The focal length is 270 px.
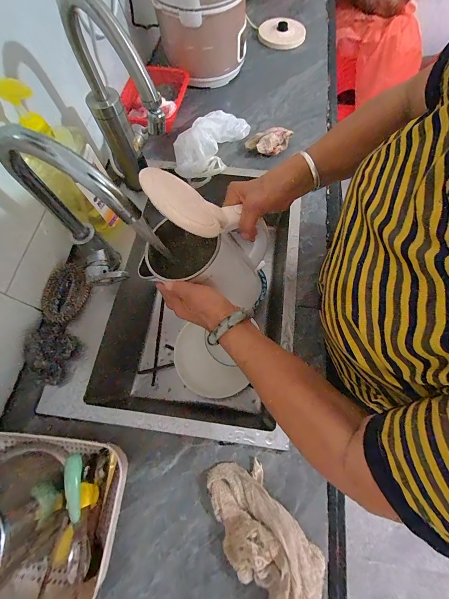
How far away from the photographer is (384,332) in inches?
8.70

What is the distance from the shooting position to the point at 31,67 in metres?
0.41

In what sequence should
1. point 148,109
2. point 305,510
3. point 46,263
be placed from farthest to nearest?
point 46,263, point 305,510, point 148,109

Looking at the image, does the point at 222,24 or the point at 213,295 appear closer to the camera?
the point at 213,295

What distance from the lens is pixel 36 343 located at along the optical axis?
50.1cm

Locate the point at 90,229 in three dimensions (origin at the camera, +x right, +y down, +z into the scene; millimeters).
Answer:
(-232, -127, 482)

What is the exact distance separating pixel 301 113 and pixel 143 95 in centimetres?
52.2

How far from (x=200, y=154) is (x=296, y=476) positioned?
65.8 cm

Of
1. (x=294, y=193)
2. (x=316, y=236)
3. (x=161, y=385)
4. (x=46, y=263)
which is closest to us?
(x=294, y=193)

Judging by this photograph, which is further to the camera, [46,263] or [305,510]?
[46,263]

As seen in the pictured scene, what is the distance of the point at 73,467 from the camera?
0.44m

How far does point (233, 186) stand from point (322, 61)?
72.8cm

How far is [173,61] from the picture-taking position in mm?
686

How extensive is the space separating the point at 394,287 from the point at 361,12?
4.690ft

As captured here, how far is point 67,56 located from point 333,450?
0.90 meters

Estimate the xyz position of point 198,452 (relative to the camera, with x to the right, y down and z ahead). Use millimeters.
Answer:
(-40, 241, 468)

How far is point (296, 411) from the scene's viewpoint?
27.9 centimetres

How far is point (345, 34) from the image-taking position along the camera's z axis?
999 mm

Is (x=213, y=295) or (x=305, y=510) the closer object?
(x=213, y=295)

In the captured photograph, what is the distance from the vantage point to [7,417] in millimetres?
485

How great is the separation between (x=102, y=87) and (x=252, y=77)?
0.55m

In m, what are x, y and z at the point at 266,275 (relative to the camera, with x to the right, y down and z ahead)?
(0.112, -0.068, 0.703)

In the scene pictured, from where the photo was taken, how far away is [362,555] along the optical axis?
42.53 inches
